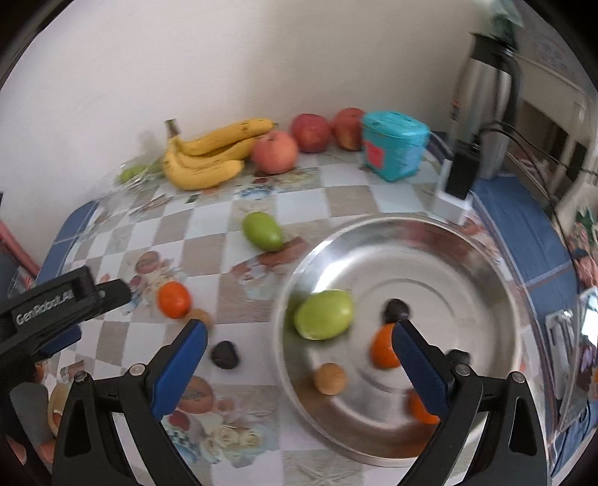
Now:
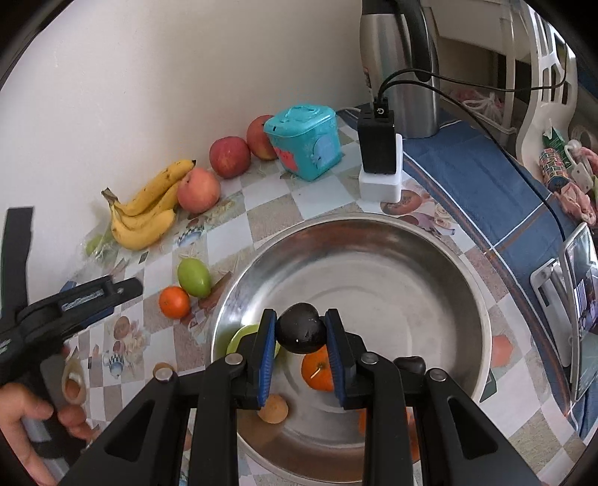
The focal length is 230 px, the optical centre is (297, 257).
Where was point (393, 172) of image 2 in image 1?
[463, 199]
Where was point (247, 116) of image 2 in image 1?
[335, 103]
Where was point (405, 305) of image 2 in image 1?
[458, 309]
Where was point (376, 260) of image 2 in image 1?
[441, 266]
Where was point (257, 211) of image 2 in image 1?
[334, 190]
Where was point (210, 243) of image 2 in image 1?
[281, 205]
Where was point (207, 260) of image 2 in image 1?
[276, 219]
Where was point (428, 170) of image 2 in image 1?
[486, 208]
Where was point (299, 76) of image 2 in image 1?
[392, 86]
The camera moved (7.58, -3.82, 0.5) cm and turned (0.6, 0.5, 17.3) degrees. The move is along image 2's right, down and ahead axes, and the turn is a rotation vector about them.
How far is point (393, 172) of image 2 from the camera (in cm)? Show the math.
In image 1: (463, 199)
Lens distortion: too large to triangulate
Depth ≈ 22.7 cm
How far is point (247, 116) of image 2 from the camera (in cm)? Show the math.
In image 1: (335, 103)
Lens distortion: too large to triangulate
Depth ≈ 38.0 cm
